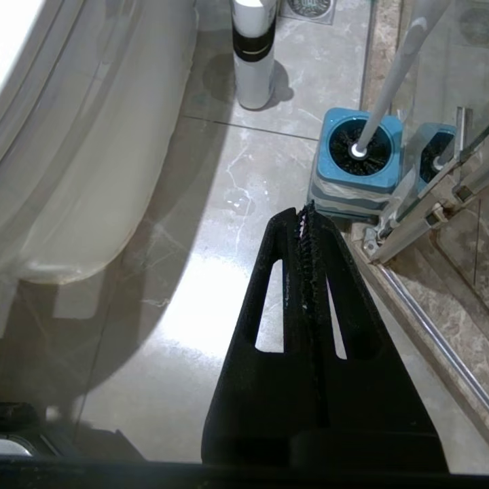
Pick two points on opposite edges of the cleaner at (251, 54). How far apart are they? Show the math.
Real size ≈ 5.3 cm
Endpoints: (234, 54), (273, 54)
Apparent size = 273 − 234 = 39 px
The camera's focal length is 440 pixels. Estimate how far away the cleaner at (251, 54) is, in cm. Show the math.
Distance = focal length × real size / apparent size = 440 × 5.3 / 39 = 59.8 cm
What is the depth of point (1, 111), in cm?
26.3
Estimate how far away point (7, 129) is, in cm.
27.2
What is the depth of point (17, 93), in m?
0.27
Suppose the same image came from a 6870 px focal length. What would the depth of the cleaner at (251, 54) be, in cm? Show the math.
Distance = focal length × real size / apparent size = 6870 × 5.3 / 39 = 933.6 cm
